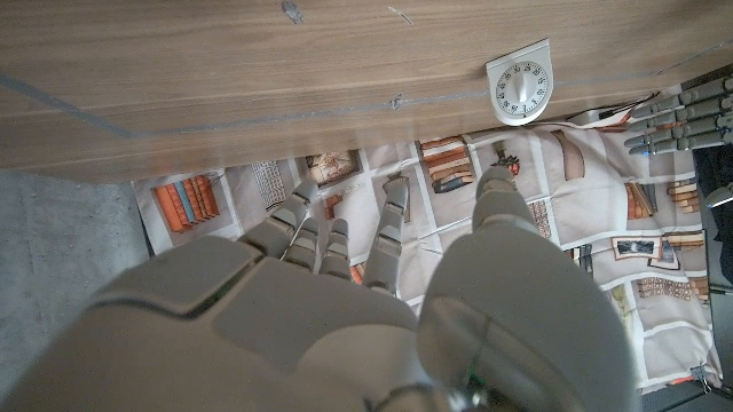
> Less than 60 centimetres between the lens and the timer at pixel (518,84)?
yes
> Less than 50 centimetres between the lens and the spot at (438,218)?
no
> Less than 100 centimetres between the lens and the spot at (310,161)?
yes
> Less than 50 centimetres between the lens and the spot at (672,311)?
no
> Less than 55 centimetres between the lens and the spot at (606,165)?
no
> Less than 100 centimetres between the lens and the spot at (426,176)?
yes
